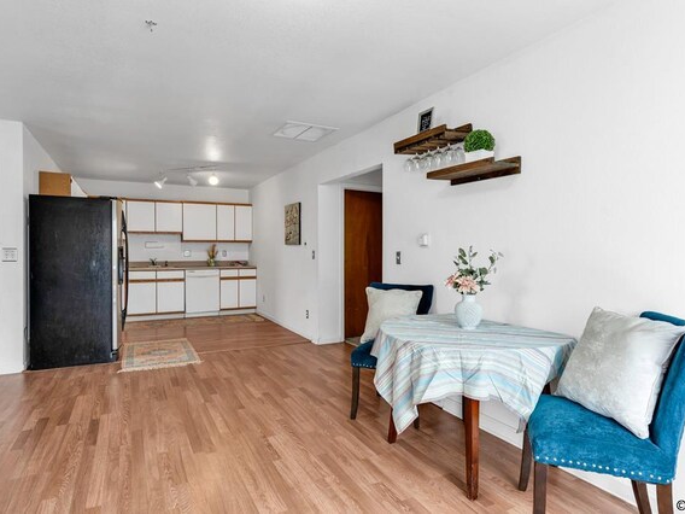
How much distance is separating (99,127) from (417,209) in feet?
10.3

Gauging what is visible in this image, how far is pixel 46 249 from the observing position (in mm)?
4246

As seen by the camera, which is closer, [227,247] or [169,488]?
[169,488]

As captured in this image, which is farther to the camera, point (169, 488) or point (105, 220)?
point (105, 220)

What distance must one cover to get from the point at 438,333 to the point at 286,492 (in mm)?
1105

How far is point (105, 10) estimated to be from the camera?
7.04ft

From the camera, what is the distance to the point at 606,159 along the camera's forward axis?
220 cm

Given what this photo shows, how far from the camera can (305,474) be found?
2.26m

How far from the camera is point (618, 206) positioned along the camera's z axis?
2.14 m

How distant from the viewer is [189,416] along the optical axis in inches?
120

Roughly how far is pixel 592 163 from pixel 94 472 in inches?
121

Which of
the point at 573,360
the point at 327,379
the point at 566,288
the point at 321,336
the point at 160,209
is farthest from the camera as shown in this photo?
the point at 160,209

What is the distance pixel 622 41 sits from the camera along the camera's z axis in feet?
6.96

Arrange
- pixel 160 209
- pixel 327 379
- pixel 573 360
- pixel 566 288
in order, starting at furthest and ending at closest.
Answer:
pixel 160 209
pixel 327 379
pixel 566 288
pixel 573 360

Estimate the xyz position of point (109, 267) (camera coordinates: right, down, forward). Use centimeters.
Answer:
(-241, 11, 445)

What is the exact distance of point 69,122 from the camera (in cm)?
399

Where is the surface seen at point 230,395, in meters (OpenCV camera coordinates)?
(-0.90, 1.12, 3.50)

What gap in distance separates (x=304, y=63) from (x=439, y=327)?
186 centimetres

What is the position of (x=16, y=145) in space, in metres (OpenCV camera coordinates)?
(-3.06, -1.04, 4.04)

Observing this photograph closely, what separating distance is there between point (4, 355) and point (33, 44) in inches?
118

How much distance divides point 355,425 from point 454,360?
1.19 meters

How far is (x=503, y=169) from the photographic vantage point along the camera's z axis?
270cm

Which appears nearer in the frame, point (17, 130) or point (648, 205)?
point (648, 205)
